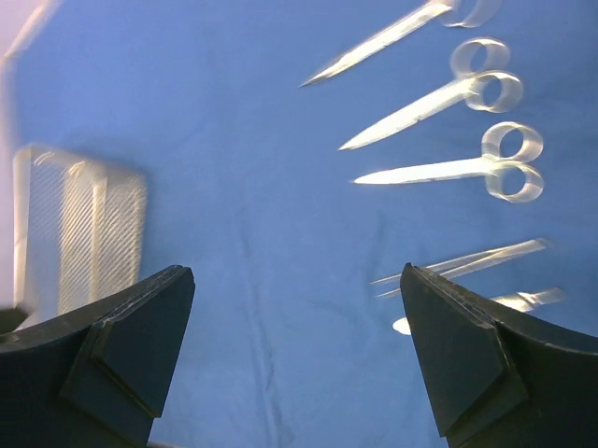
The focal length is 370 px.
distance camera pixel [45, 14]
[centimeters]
Approximately 65.8 cm.

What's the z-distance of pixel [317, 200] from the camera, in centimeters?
Around 34.2 cm.

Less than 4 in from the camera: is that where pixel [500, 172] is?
Nope

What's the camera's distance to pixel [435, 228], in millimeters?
Pixel [435, 228] sits about 281 mm away.

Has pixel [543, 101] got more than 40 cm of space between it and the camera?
Nope

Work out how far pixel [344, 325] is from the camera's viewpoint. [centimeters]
Looks like 33.0 cm.

